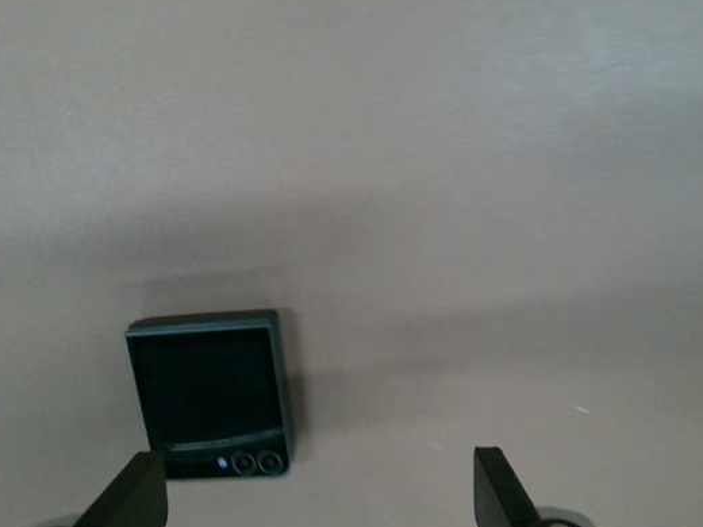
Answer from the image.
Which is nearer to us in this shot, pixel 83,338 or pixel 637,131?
Pixel 637,131
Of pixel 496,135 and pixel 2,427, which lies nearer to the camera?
Pixel 496,135
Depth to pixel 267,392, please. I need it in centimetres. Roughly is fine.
25cm
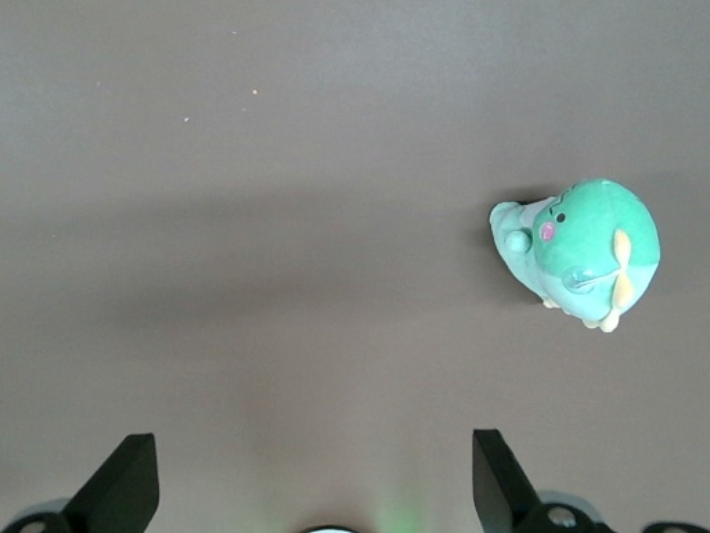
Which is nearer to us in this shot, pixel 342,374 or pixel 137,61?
Pixel 137,61
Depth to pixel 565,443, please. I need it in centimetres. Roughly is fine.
70cm
